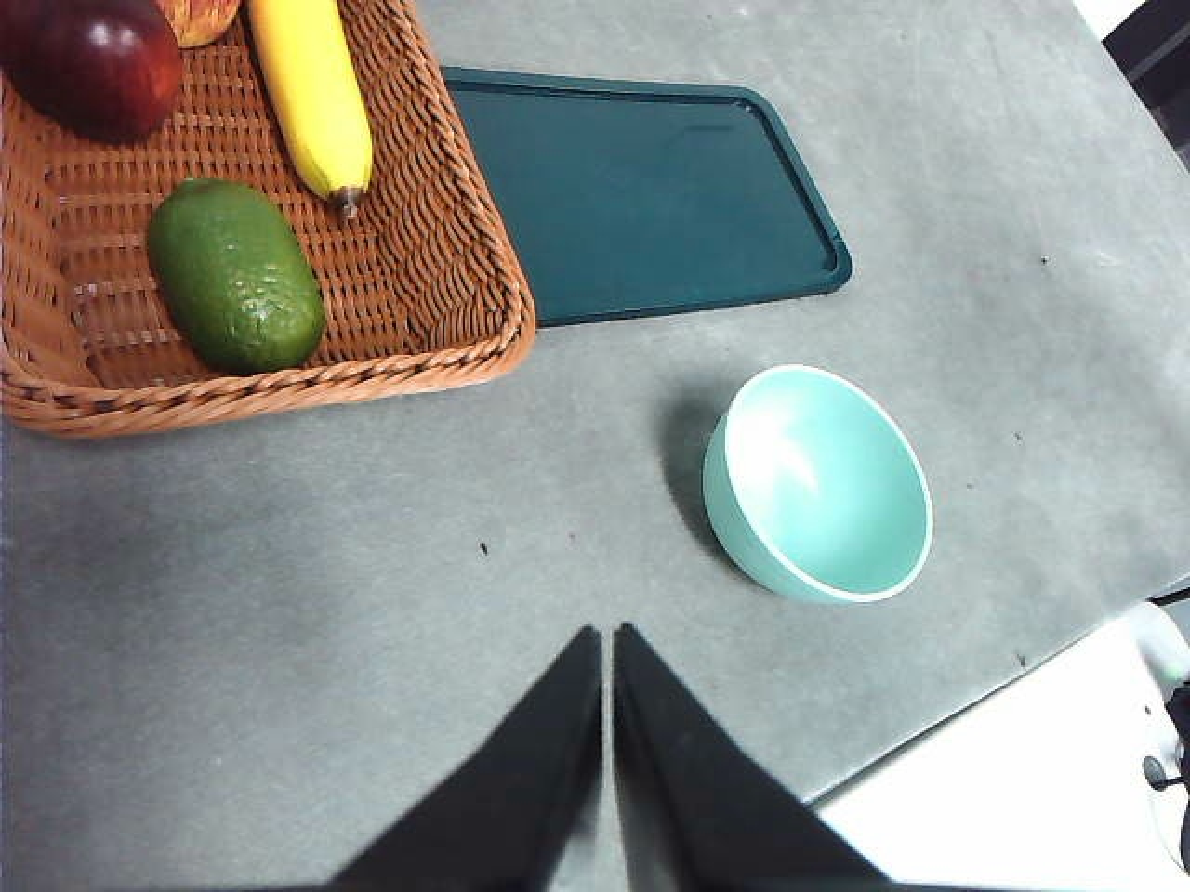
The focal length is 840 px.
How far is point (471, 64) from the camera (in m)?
0.493
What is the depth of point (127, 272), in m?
0.339
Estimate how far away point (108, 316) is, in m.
0.329
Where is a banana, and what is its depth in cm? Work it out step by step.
Position in the image: (304, 54)
Opposite edges: (277, 115), (359, 93)
Apparent size = sqrt((359 - 277)^2 + (115 - 93)^2) = 85 px
Physical size: about 3.7 cm
Depth = focal length * physical size / apparent size = 840 * 3.7 / 85 = 36.6 cm
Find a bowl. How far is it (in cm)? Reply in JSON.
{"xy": [815, 493], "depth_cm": 47.1}
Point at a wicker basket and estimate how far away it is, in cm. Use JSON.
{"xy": [428, 301], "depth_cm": 38.2}
